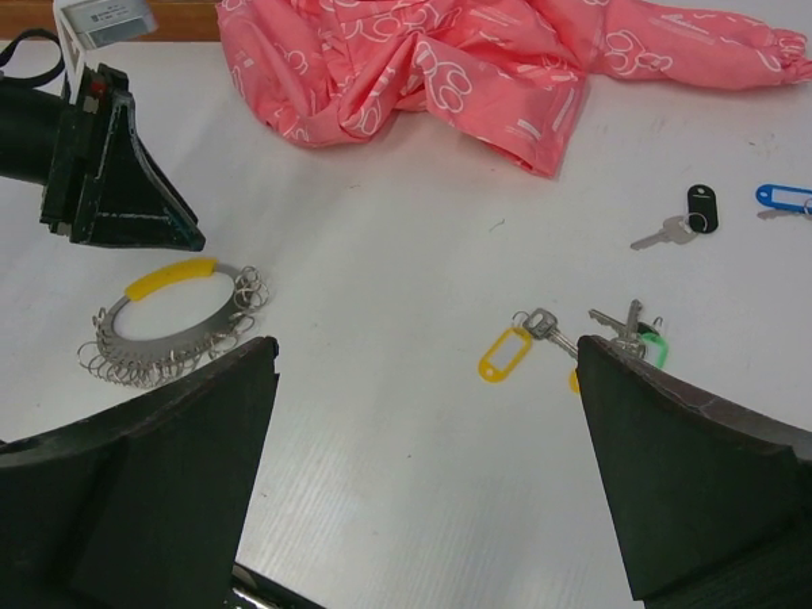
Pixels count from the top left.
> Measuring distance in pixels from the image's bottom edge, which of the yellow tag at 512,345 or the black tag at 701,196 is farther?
the black tag
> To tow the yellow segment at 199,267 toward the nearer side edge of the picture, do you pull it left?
yes
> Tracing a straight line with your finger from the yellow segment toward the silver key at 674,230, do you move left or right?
right
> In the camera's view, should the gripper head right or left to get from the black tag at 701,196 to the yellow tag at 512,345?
left
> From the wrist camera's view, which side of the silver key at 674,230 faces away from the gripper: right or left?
right
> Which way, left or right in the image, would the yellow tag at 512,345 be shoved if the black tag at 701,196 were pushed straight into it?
left
